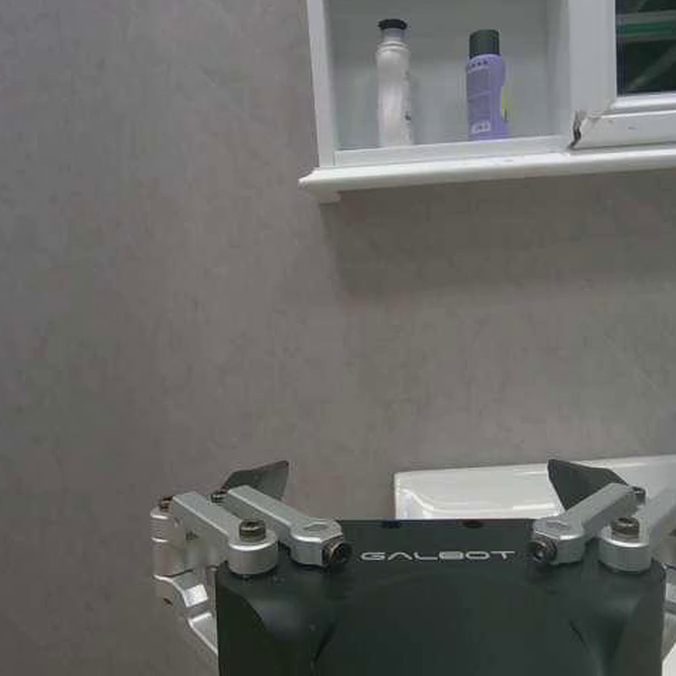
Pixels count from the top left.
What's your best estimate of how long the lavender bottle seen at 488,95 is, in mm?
Roughly 119 millimeters.
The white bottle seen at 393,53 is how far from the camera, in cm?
Roughly 61.6 centimeters.
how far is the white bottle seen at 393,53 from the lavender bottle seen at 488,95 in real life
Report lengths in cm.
Roughly 11.8 centimeters.
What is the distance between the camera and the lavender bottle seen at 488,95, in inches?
Roughly 23.7 inches.
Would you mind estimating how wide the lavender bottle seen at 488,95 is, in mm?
Roughly 42 millimeters.
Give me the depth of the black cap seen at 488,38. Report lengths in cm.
Roughly 60.3 centimeters.
